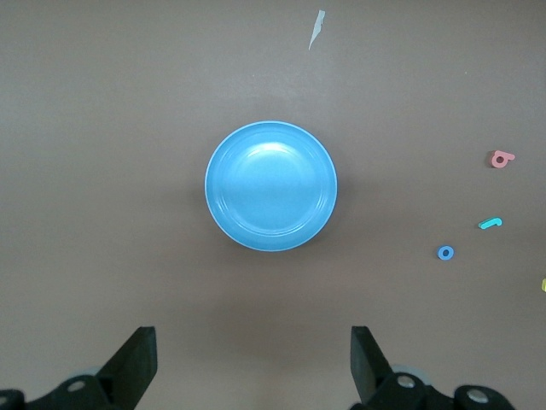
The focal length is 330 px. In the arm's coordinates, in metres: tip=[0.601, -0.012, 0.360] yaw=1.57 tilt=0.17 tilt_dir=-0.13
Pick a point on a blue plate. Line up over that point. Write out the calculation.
Blue plate: at (270, 187)
Where the gripper would land: (273, 189)
Error right in the image ~ -0.005 m
Error up in the image ~ 0.003 m
Image right, in the arm's axes = (cos(yaw), sin(yaw)) = (cos(1.57), sin(1.57)) = (0.001, 1.000)
Image up, in the arm's axes = (-sin(yaw), cos(yaw)) = (-1.000, 0.001)
Move = error right * image right + error up * image up = -0.005 * (0.001, 1.000) + 0.003 * (-1.000, 0.001) = (-0.003, -0.005) m
Target = tip + move = (0.601, -0.012) + (-0.003, -0.005) = (0.598, -0.017) m
Length of the move = sqrt((-0.003)**2 + (-0.005)**2) = 0.006 m
Lined up before moving (within 0.02 m)? 0.006 < 0.02, so yes
